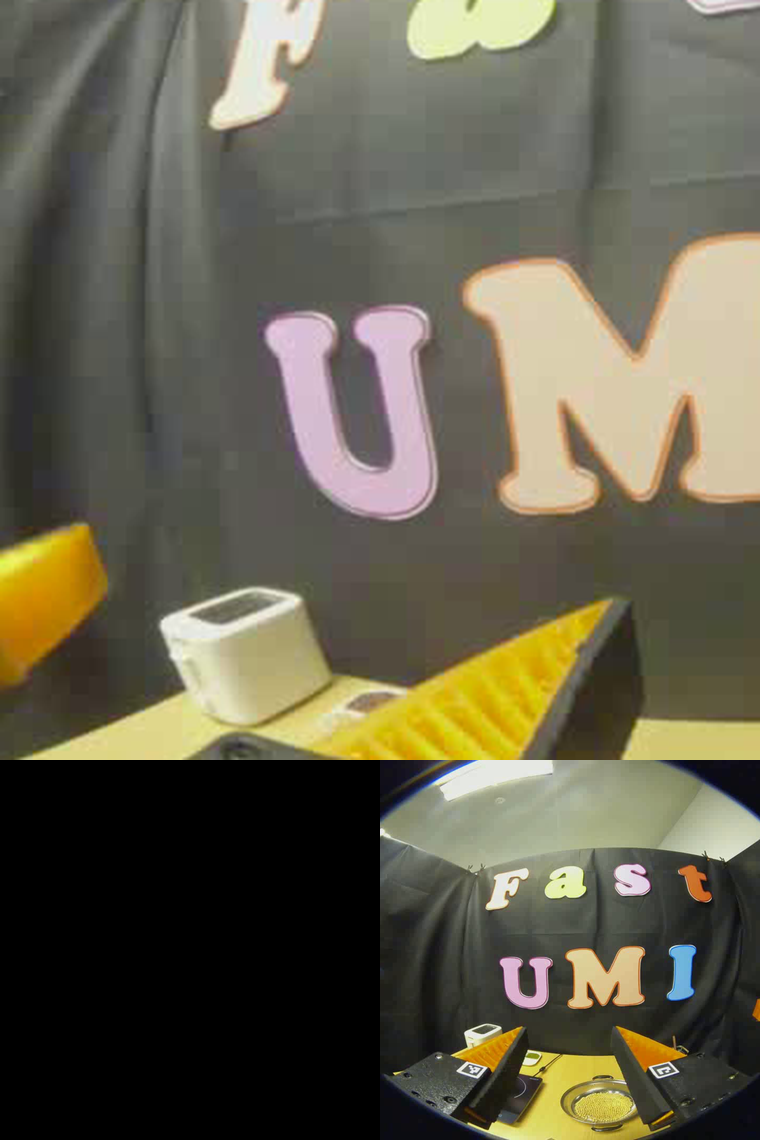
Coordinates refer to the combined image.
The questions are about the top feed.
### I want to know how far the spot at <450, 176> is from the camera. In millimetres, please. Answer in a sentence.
Relative to the camera, the spot at <450, 176> sits at a depth of 881 millimetres.

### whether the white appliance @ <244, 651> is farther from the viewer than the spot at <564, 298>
Yes

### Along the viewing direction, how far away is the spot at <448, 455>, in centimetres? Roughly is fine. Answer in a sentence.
From the viewpoint of this photo, the spot at <448, 455> is 93 centimetres away.

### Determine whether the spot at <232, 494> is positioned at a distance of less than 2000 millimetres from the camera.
Yes

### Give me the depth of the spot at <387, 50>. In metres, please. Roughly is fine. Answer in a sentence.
The estimated depth of the spot at <387, 50> from the camera is 0.94 metres.

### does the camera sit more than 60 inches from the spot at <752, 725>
No

